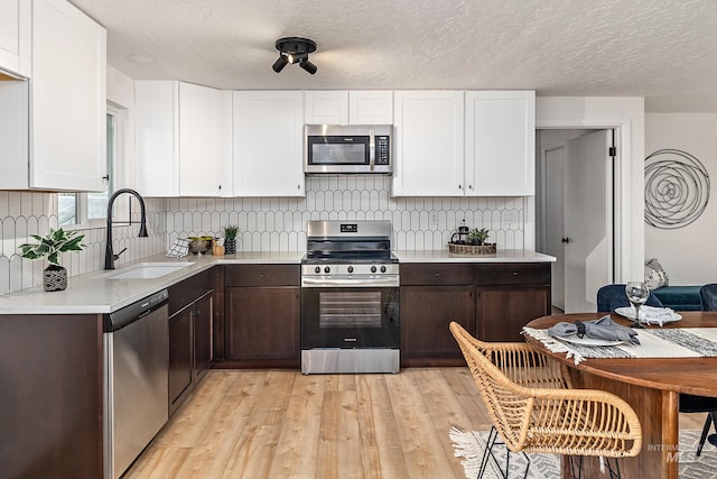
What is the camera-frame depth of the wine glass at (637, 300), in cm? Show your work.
Edge pixels: (637, 281), (637, 327)
Physical size parallel to the image plane ≈ 19.1 cm
Size in the image = 327 − 281 = 46 px
Focal length ≈ 500 px
Depth = focal length × physical size ÷ size in the image = 500 × 19.1 ÷ 46 = 207.6 cm
